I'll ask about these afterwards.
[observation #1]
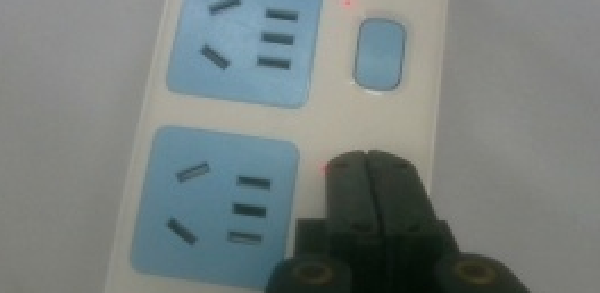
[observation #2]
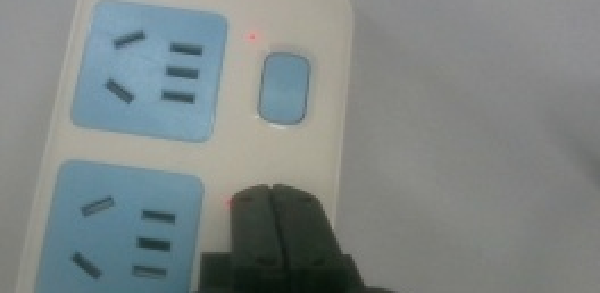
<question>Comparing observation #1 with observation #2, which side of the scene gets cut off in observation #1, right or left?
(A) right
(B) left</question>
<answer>(A)</answer>
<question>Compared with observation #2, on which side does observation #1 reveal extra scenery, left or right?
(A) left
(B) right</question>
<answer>(A)</answer>
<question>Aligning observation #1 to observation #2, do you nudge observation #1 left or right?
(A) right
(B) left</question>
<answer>(B)</answer>
